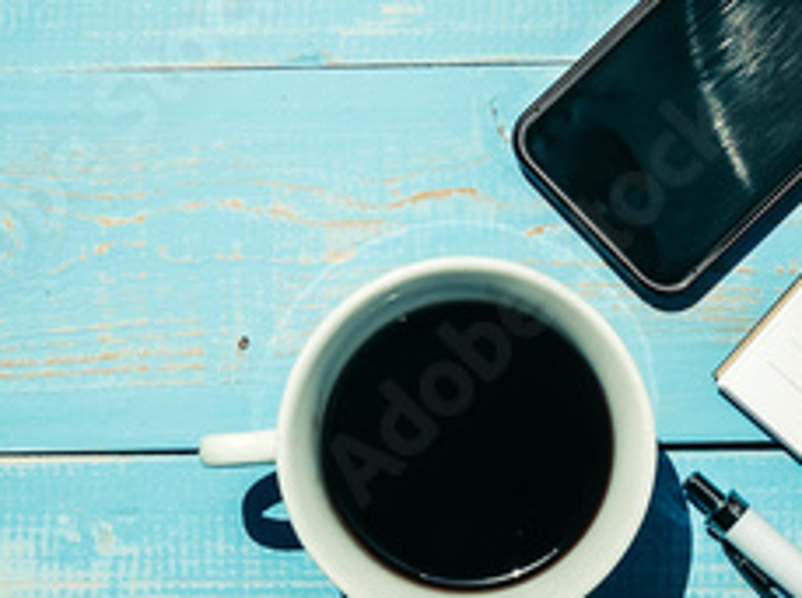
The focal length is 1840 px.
Prompt: Camera distance of the white coffee cup? A rough figure will do.
Response: 0.44 meters

Prompt: Checking: how far is the smartphone from my camera right now? A rough figure will do.
Response: 0.47 meters

Prompt: Tell me the distance from the camera to the spot at pixel (422,529). A rough figure will do.
Response: 0.46 meters

Prompt: Straight-line distance, the white coffee cup seen at (372,568) to the smartphone seen at (761,57)? A rough figure will do.
Response: 0.16 meters

Prompt: How far back from the lens is the spot at pixel (709,54)? A rough figure will do.
Response: 0.47 meters

Prompt: Quick sanity check: the spot at pixel (281,596) more than 0.3 meters out from the camera?
Response: yes

Prompt: In this picture, how far from the camera is the spot at pixel (57,61)? A rough figure will do.
Response: 0.48 meters

Prompt: How much distance lies between the spot at pixel (709,54) and the spot at pixel (422,529), point to point? A rough figure will do.
Response: 0.14 meters

